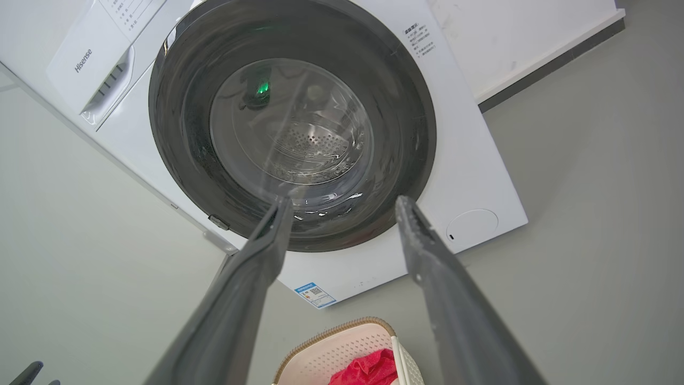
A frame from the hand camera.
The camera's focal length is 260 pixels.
Operator: Depth estimate for the spot at pixel (484,169), please. Use centimetres. Answer in JSON.
Robot: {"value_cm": 52.8}
Operator: does the spot at pixel (417,95) sit closer to the lens than the spot at pixel (49,154) does
Answer in JSON.
Robot: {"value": true}
Operator: Point to the basket, then give the depth in centimetres. Answer in JSON.
Robot: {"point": [342, 342], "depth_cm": 57.3}
